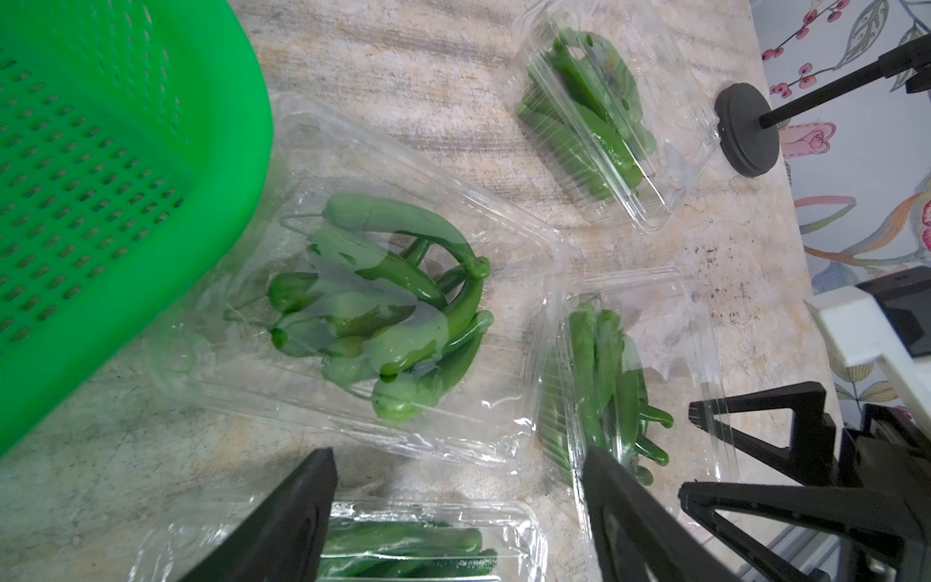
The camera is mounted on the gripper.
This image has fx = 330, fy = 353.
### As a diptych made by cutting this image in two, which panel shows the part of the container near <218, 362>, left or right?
Left.

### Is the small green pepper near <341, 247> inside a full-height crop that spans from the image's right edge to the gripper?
No.

